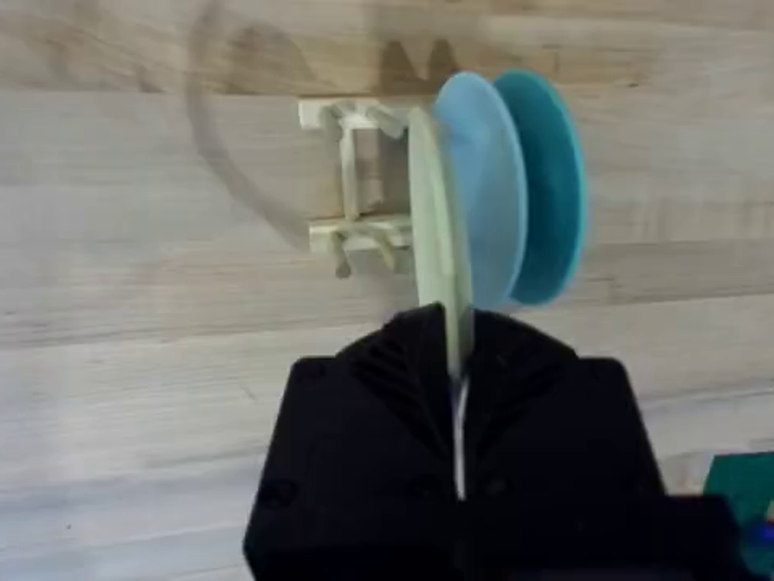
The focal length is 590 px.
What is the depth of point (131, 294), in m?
0.324
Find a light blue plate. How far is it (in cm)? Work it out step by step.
Location: (471, 112)
Opposite edges: (466, 73), (511, 291)
Apparent size = √((511 − 466)² + (291 − 73)²) = 223 px
Real size ≈ 10.0 cm
Distance = focal length × real size ÷ apparent size = 590 × 10.0 ÷ 223 = 26.5 cm
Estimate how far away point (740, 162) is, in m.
0.397
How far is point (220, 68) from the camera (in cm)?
29.6
